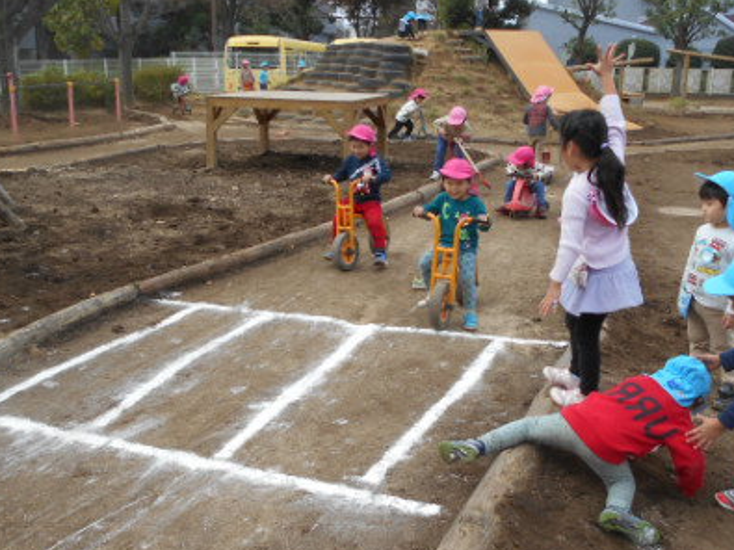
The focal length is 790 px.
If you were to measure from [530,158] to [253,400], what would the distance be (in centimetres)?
652

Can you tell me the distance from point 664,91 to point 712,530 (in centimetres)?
4061

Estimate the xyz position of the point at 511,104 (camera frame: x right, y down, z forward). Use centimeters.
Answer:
(430, -502, 2343)

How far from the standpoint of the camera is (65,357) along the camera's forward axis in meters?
5.68

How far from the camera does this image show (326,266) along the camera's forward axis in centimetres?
793

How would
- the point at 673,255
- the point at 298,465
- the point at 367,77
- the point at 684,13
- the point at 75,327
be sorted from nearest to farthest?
1. the point at 298,465
2. the point at 75,327
3. the point at 673,255
4. the point at 367,77
5. the point at 684,13

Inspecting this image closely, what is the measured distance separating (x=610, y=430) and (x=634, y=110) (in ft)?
80.7

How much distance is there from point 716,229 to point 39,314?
5.01 metres

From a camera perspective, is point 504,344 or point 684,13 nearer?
point 504,344

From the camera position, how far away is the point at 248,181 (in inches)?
503

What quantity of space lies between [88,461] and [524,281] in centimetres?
459

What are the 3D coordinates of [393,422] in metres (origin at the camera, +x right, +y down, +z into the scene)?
(0.15, 0.87, 4.59)

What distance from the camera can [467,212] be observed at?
6167 millimetres

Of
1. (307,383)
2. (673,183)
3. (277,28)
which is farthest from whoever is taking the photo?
(277,28)

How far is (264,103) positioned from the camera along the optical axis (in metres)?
13.4

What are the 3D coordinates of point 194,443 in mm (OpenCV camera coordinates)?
(-965, 941, 4382)

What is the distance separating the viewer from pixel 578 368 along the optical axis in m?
4.46

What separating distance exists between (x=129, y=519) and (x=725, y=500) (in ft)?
9.14

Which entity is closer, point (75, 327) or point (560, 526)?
point (560, 526)

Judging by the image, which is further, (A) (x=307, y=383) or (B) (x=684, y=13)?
(B) (x=684, y=13)

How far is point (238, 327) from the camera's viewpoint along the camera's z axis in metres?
6.23

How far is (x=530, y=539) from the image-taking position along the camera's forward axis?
3226 millimetres

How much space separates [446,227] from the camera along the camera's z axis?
620cm
